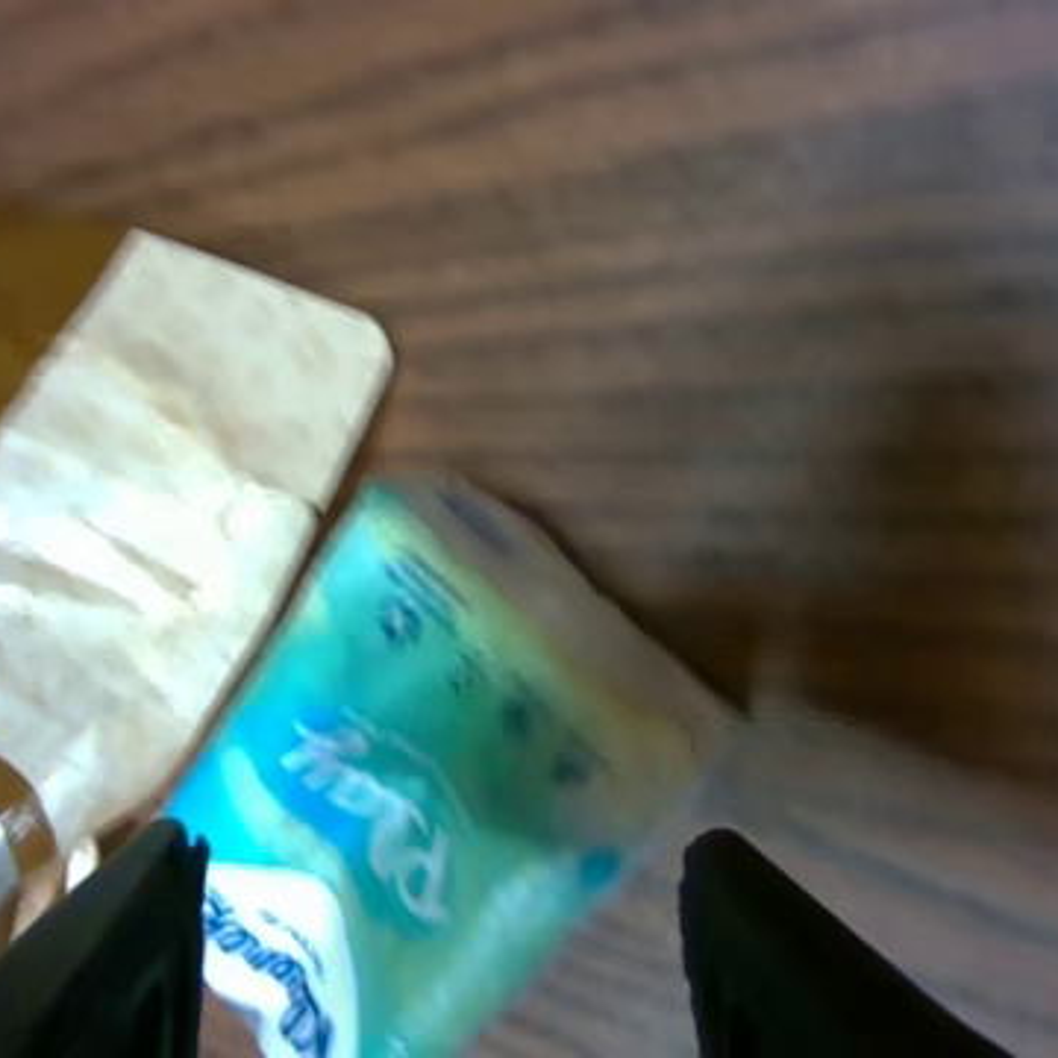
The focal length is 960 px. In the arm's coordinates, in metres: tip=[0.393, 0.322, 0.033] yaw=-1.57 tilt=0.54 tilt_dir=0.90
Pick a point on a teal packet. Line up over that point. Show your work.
Teal packet: at (442, 774)
Spot straight below the gripper: (514, 828)
Offset right in the image ≈ -0.009 m
Offset up in the image ≈ 0.005 m
Image right, in the arm's axes = (cos(yaw), sin(yaw)) = (cos(-1.57), sin(-1.57)) = (0.001, -1.000)
Image up, in the arm's axes = (-sin(yaw), cos(yaw)) = (1.000, 0.001)
Move = offset right × image right + offset up × image up = -0.009 × (0.001, -1.000) + 0.005 × (1.000, 0.001) = (0.005, 0.009) m
Target = tip + move = (0.393, 0.322) + (0.005, 0.009) = (0.398, 0.331) m
Distance to move = √(0.005² + 0.009²) = 0.010 m
Lined up already (within 0.02 m)? 0.010 < 0.02, so yes
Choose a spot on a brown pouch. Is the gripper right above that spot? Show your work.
Brown pouch: at (13, 415)
Spot straight below the gripper: (514, 828)
Offset right in the image ≈ -0.074 m
Offset up in the image ≈ 0.045 m
Image right, in the arm's axes = (cos(yaw), sin(yaw)) = (cos(-1.57), sin(-1.57)) = (0.001, -1.000)
Image up, in the arm's axes = (-sin(yaw), cos(yaw)) = (1.000, 0.001)
Move = offset right × image right + offset up × image up = -0.074 × (0.001, -1.000) + 0.045 × (1.000, 0.001) = (0.045, 0.074) m
Target = tip + move = (0.393, 0.322) + (0.045, 0.074) = (0.438, 0.396) m
Distance to move = √(0.045² + 0.074²) = 0.087 m
Lined up (within 0.02 m)? 0.087 ≥ 0.02, so no
